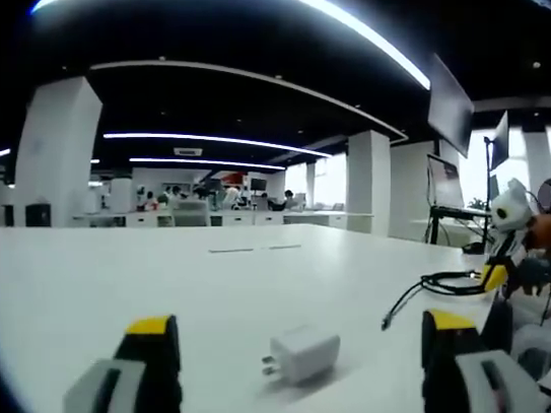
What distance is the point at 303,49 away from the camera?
2.147 meters

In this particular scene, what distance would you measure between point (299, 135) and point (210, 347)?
17.487 ft

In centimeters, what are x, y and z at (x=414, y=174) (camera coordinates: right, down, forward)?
(336.9, -84.8, 439.6)

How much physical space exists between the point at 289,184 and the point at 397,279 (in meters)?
5.954

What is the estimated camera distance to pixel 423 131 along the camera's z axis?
388.0 centimetres

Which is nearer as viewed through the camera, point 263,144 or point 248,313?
point 248,313

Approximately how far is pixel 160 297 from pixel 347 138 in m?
5.531

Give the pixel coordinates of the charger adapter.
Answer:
(303, 353)

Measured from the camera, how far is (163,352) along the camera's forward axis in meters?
0.063

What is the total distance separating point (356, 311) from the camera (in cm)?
24.5

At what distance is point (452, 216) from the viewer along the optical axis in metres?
0.682

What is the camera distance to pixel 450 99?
648 millimetres

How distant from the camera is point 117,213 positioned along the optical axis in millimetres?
2011

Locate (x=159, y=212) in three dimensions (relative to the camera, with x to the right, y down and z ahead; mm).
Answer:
(-1427, 57, 2355)

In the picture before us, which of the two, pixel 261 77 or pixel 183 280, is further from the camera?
pixel 261 77

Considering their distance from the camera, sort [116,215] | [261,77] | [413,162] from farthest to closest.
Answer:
[413,162] → [261,77] → [116,215]

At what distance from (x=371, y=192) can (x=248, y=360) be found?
4.546 meters

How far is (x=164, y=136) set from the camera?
442.4 centimetres

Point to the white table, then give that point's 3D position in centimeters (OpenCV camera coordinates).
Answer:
(222, 279), at (-9.9, 13.2, 36.8)
